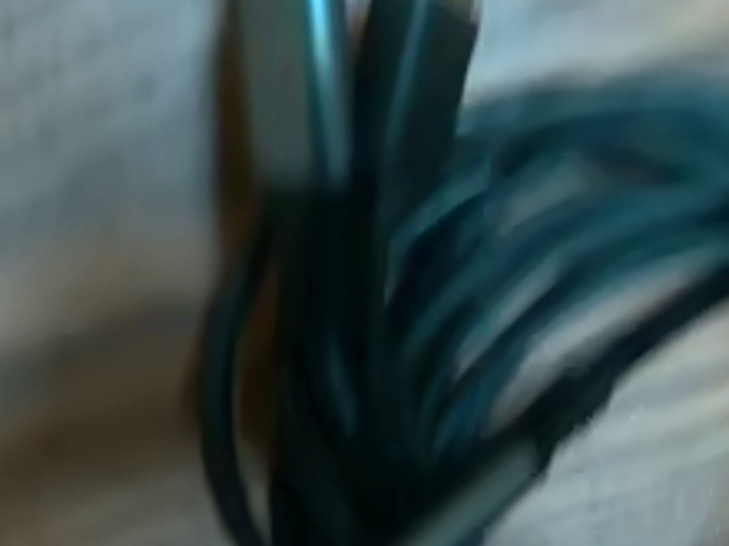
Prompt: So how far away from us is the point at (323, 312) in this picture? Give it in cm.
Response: Its depth is about 11.1 centimeters.

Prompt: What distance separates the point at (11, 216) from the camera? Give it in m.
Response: Approximately 0.134 meters.

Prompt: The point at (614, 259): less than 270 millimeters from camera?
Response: Yes

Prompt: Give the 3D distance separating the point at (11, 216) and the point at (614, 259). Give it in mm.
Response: I get 74 millimeters.

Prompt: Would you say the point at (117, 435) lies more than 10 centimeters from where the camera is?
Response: Yes

